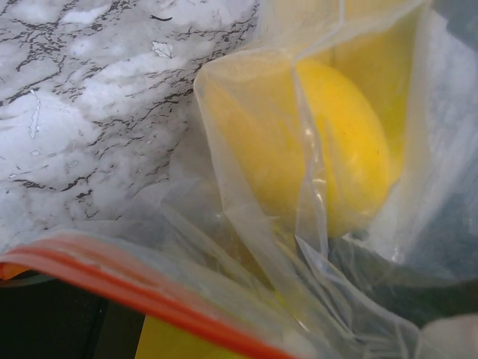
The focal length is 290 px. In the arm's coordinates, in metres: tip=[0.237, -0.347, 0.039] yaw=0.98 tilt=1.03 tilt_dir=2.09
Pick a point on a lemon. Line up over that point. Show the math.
Lemon: pixel (246, 96)
Going straight down, the gripper lands at: (204, 215)
Gap right in the image ≈ 0.018 m
Gap up in the image ≈ 0.067 m
Image right, in the arm's axes = (cos(yaw), sin(yaw)) = (cos(0.98), sin(0.98)) = (0.557, 0.830)
Image up, in the arm's axes = (-sin(yaw), cos(yaw)) = (-0.830, 0.557)
Move = gap right · image right + gap up · image up = 0.018 · (0.557, 0.830) + 0.067 · (-0.830, 0.557) = (-0.046, 0.052) m
Goal = tip + move = (0.237, -0.347) + (-0.046, 0.052) = (0.191, -0.295) m
Length of the move = √((-0.046)² + 0.052²) = 0.069 m
Lined up to begin with (within 0.02 m)? 0.069 ≥ 0.02, so no
